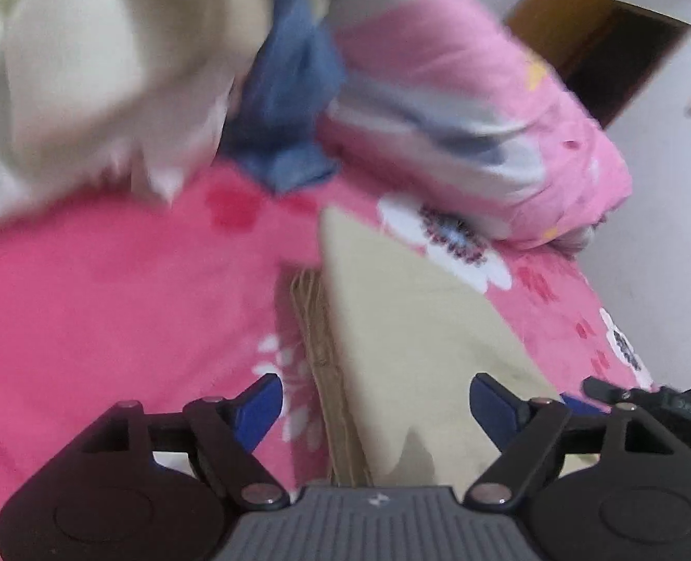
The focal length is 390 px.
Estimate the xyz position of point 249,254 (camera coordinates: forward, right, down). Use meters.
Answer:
(0.287, -0.072, -0.020)

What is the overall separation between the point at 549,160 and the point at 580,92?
2.255 meters

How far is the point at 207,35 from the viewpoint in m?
0.186

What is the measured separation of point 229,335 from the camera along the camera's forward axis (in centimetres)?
22.6

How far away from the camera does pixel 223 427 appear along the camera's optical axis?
87 mm

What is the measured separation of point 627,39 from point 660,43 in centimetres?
29.7

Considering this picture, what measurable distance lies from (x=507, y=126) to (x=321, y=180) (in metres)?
0.257

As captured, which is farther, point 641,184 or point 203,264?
point 641,184

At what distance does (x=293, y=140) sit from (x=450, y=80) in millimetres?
207

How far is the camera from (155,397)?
0.564ft

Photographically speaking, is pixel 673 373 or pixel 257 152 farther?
pixel 673 373

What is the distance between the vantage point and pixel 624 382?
2.025ft

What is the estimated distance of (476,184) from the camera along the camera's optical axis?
19.69 inches

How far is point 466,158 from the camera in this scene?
46.8 cm

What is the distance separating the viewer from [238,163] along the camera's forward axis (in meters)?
0.362

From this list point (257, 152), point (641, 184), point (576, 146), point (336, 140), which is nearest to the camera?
point (257, 152)

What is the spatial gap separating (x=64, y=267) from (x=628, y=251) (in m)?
2.085

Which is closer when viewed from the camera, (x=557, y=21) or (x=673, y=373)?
(x=673, y=373)

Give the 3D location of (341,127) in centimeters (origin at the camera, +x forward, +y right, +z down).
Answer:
(44.8, -0.7, -18.6)

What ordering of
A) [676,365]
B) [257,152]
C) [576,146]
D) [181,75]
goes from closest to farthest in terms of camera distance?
[181,75] → [257,152] → [576,146] → [676,365]

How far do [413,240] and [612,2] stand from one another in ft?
9.835

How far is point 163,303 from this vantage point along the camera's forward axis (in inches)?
8.40

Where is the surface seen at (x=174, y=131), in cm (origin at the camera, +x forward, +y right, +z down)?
(23.7, -11.9, -10.2)
